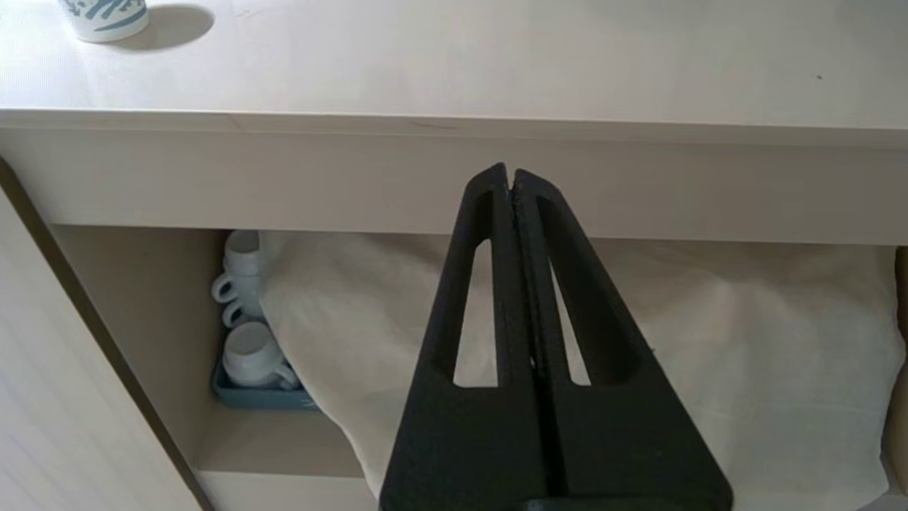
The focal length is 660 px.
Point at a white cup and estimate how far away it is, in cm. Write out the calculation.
Location: (255, 366)
Opposite edges: (234, 329), (268, 386)
Size in the image = √((268 - 234)² + (386 - 329)²) = 66 px
Real size ≈ 7.7 cm
Distance = focal length × real size / size in the image = 660 × 7.7 / 66 = 77.0 cm
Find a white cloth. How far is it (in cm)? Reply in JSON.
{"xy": [762, 316], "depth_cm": 66.0}
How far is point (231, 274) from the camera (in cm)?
76.3
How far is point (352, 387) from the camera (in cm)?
71.8
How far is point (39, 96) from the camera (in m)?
0.41
